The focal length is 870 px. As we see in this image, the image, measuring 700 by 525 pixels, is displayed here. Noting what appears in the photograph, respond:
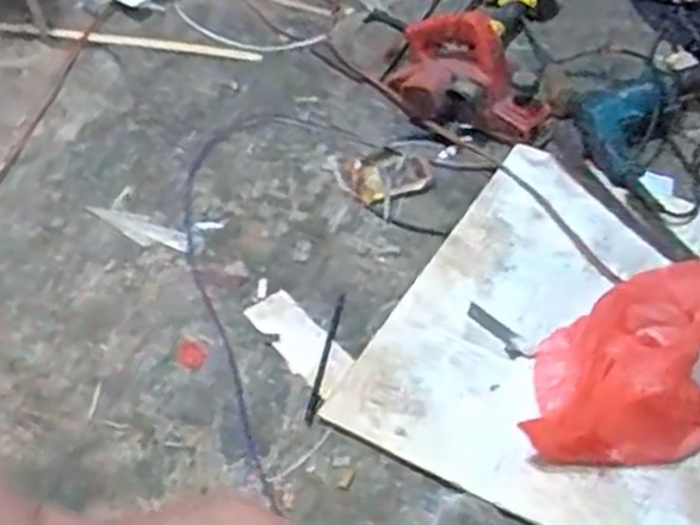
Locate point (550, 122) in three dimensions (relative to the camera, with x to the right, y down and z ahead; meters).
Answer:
(0.286, -0.200, 1.229)

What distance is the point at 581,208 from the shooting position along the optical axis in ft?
3.732

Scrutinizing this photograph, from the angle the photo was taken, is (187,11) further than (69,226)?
Yes

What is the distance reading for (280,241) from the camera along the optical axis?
3.847 feet

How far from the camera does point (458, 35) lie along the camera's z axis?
125.1 cm

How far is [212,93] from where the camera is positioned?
139.8 centimetres

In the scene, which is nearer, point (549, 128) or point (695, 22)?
point (549, 128)

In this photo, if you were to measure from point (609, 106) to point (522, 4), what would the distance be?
0.335 metres

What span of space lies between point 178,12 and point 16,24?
0.917 feet

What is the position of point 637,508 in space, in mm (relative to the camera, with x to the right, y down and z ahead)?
(287, 246, 856)

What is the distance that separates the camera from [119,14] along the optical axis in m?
1.583

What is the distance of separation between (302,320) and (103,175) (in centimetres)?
41.4

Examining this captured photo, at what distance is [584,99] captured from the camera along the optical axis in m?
1.238

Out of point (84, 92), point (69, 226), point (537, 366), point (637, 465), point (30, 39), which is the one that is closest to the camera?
point (637, 465)

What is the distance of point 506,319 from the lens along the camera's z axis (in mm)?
1022

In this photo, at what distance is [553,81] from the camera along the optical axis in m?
1.336

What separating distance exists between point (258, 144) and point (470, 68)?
333mm

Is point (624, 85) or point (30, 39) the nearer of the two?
point (624, 85)

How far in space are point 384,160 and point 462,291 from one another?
27.8cm

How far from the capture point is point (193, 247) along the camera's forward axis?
1170 millimetres

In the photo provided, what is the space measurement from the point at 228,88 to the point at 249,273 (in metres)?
0.403

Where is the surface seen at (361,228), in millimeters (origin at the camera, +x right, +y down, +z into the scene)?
(16, -46, 1175)

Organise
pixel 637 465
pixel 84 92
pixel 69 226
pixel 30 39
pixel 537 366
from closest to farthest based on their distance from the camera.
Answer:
1. pixel 637 465
2. pixel 537 366
3. pixel 69 226
4. pixel 84 92
5. pixel 30 39
